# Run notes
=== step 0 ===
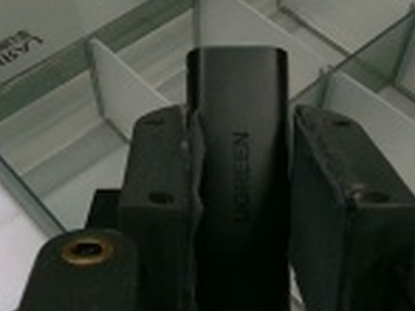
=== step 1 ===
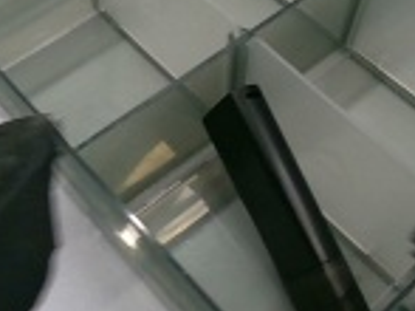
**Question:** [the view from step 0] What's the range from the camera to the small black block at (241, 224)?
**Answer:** 94 millimetres or so.

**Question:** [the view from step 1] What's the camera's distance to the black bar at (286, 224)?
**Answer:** Depth: 141 millimetres.

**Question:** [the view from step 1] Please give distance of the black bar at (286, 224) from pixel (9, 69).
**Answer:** Looks like 100 millimetres.

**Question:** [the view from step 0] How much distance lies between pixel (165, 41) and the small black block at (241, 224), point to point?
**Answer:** It comes to 180 millimetres.

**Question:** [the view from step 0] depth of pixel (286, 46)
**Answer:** It's 207 millimetres away.

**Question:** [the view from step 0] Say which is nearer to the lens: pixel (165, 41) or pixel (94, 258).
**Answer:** Pixel (94, 258) is closest.

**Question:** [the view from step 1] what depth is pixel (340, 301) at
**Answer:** It's about 136 millimetres away.

